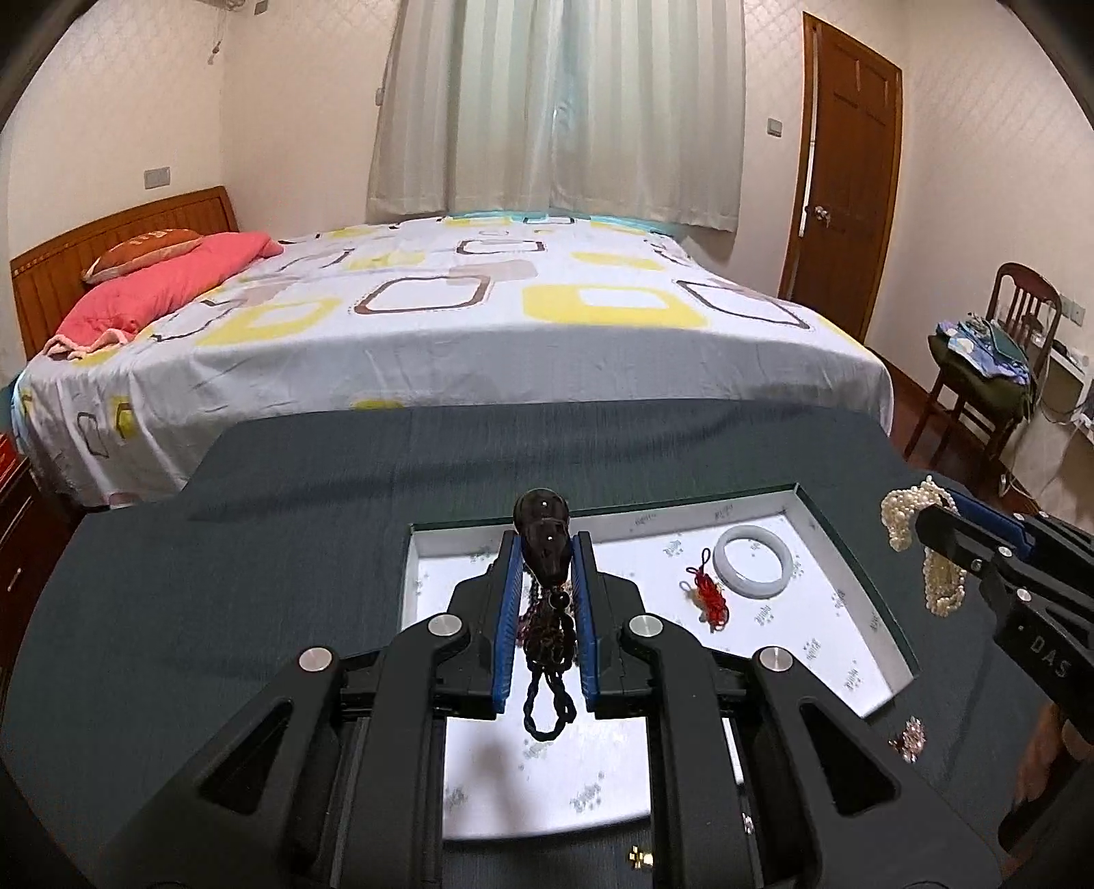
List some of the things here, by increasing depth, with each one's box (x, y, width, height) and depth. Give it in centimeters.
1. white jade bangle: [713, 525, 81, 74]; 27.5 cm
2. bed: [12, 188, 880, 319]; 57.5 cm

